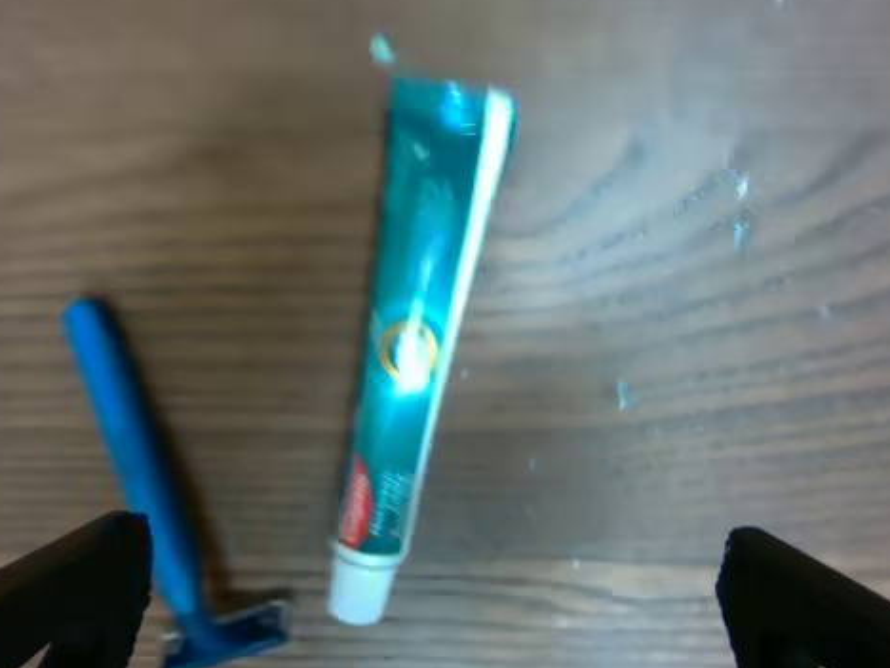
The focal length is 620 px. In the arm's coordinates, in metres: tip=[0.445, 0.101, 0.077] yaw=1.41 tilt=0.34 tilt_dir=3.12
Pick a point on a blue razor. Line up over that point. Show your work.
Blue razor: at (147, 471)
Where the gripper would land: (442, 425)
Error right in the image ≈ -0.082 m
Error up in the image ≈ -0.015 m
Image right, in the arm's axes = (cos(yaw), sin(yaw)) = (cos(1.41), sin(1.41)) = (0.160, 0.987)
Image up, in the arm's axes = (-sin(yaw), cos(yaw)) = (-0.987, 0.160)
Move = error right × image right + error up × image up = -0.082 × (0.160, 0.987) + (-0.015) × (-0.987, 0.160) = (0.002, -0.083) m
Goal = tip + move = (0.445, 0.101) + (0.002, -0.083) = (0.447, 0.018) m
Length of the move = √(0.002² + (-0.083)²) = 0.083 m
Lined up already (within 0.02 m)? 0.083 ≥ 0.02, so no
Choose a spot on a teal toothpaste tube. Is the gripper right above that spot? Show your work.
Teal toothpaste tube: at (421, 339)
Where the gripper would land: (442, 425)
Error right in the image ≈ -0.005 m
Error up in the image ≈ 0.024 m
Image right, in the arm's axes = (cos(yaw), sin(yaw)) = (cos(1.41), sin(1.41)) = (0.160, 0.987)
Image up, in the arm's axes = (-sin(yaw), cos(yaw)) = (-0.987, 0.160)
Move = error right × image right + error up × image up = -0.005 × (0.160, 0.987) + 0.024 × (-0.987, 0.160) = (-0.024, -0.001) m
Goal = tip + move = (0.445, 0.101) + (-0.024, -0.001) = (0.421, 0.100) m
Length of the move = √((-0.024)² + (-0.001)²) = 0.024 m
Lined up (within 0.02 m)? 0.024 ≥ 0.02, so no
